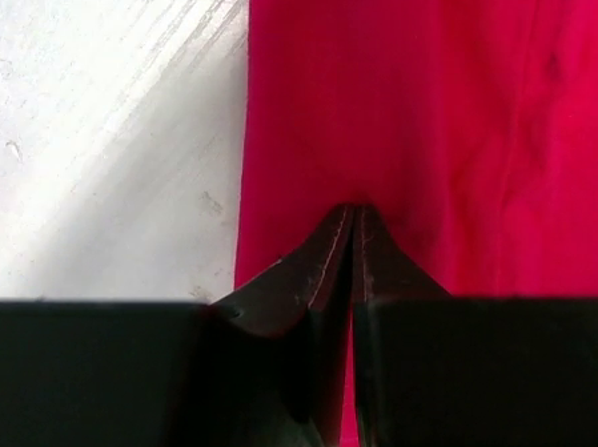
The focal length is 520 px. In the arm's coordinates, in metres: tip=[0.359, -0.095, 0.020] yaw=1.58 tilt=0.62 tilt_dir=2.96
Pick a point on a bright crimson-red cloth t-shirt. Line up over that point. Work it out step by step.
Bright crimson-red cloth t-shirt: at (529, 37)
Spot straight below the gripper: (354, 214)
Gap right in the image ≈ 0.046 m
Gap up in the image ≈ 0.050 m
Image right, in the arm's axes = (cos(yaw), sin(yaw)) = (cos(1.58), sin(1.58)) = (-0.009, 1.000)
Image up, in the arm's axes = (-sin(yaw), cos(yaw)) = (-1.000, -0.009)
Move = gap right × image right + gap up × image up = 0.046 × (-0.009, 1.000) + 0.050 × (-1.000, -0.009) = (-0.050, 0.046) m
Goal = tip + move = (0.359, -0.095) + (-0.050, 0.046) = (0.309, -0.049) m
Length of the move = √((-0.050)² + 0.046²) = 0.068 m
Lined up before the move (within 0.02 m)? 0.068 ≥ 0.02, so no
